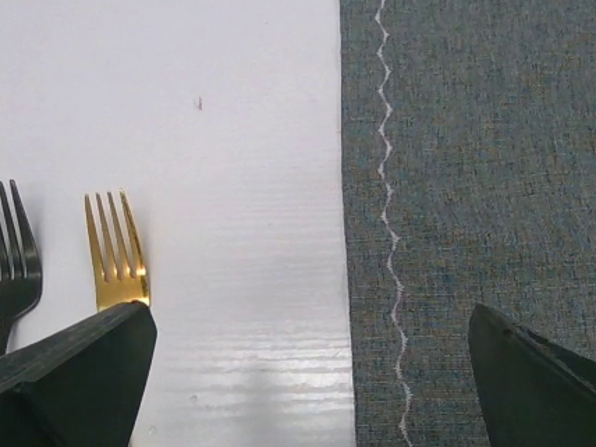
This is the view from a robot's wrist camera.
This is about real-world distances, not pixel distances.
**I want to know how far point (486,159) is from point (249,231).**
~11.1 cm

**What's the distance to point (524,216) from the camera position?**
~23.2 cm

**I need the actual distance from point (524,216) to point (42,276), not the on-screen one.**
~21.6 cm

**Distance from camera to point (50,294): does it exceed 33 cm?**
no

